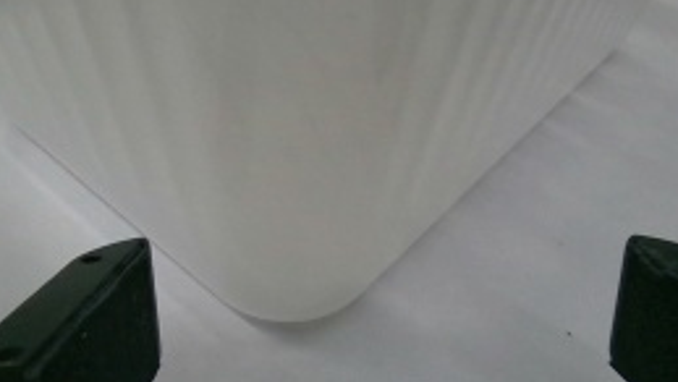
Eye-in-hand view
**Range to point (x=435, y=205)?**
About 14.8 centimeters

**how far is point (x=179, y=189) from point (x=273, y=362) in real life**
About 4.7 centimeters

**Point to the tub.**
(x=304, y=108)

